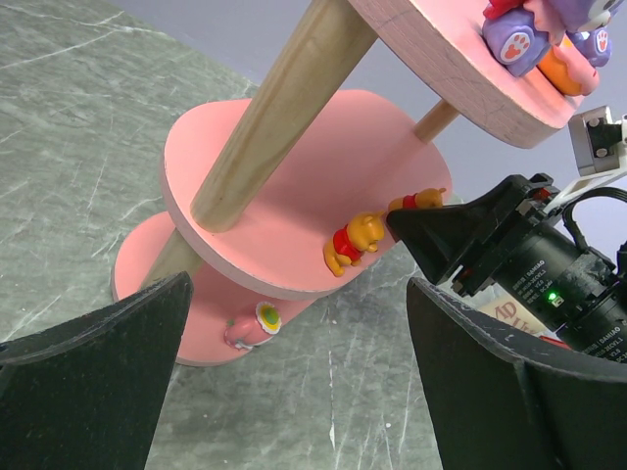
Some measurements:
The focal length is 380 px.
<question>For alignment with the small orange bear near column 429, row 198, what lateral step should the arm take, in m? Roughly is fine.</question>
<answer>Close to 0.10 metres to the right.</answer>
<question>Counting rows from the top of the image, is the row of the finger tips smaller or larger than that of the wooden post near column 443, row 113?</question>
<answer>The row number is larger for the finger tips.</answer>
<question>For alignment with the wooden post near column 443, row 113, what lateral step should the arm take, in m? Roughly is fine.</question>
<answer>Just about 0.17 metres to the right.</answer>
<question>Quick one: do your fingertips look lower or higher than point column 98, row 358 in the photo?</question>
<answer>In the photo, the fingertips appear higher than point column 98, row 358.</answer>
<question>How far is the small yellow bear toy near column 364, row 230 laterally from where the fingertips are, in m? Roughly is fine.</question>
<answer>Just about 0.04 metres to the right.</answer>
